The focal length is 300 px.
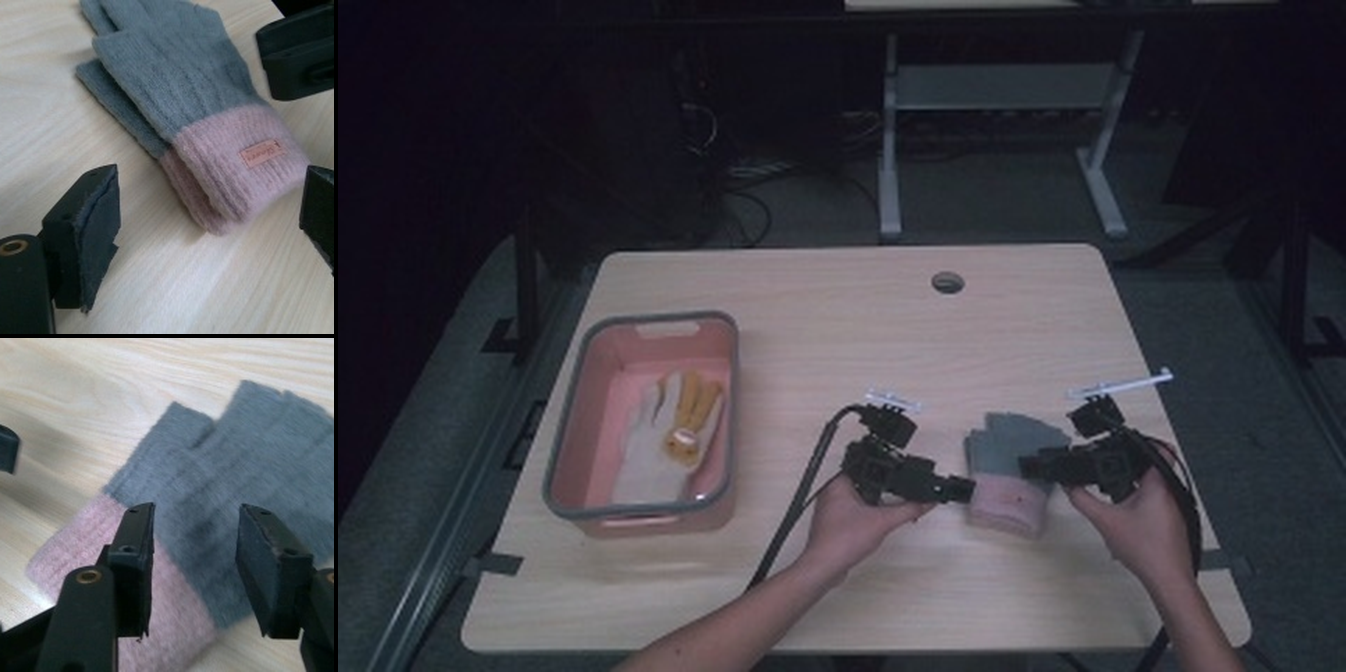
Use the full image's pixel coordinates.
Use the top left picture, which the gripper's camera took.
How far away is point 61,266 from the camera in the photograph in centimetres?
6.8

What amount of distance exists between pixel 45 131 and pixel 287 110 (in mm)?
193

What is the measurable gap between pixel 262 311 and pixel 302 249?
5.6 centimetres

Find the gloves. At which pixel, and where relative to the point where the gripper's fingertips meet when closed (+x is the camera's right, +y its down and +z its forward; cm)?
(197, 89), offset (0.2, -5.5, 7.2)

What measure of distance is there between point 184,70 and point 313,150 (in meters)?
0.135

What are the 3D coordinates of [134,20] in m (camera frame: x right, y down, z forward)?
(-0.020, -0.091, 0.187)

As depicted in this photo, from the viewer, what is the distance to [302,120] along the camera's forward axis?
0.256 metres

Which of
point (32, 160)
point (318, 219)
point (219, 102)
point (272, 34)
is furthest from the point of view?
point (219, 102)

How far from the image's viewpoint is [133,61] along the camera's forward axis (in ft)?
0.551

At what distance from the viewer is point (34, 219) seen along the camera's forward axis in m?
0.128

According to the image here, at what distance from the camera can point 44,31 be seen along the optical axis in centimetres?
16.5

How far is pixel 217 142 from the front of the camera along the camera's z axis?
0.156 metres

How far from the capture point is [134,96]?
0.158m

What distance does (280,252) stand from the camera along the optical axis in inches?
7.32

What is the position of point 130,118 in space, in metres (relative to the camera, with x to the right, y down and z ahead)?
(-0.019, -0.025, 0.160)

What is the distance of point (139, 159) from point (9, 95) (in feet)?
0.223

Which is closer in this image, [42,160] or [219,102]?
[42,160]

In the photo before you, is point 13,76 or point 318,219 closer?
point 318,219
